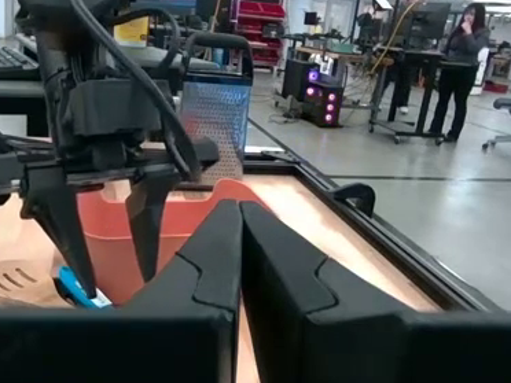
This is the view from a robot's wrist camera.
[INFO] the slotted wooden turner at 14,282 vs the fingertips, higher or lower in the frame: Lower.
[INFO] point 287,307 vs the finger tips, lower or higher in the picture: Lower.
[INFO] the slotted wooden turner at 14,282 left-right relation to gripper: Left.
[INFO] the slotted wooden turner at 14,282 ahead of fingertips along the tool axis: 260 mm.
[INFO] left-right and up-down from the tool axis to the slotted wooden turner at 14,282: Left: 188 mm; down: 223 mm.
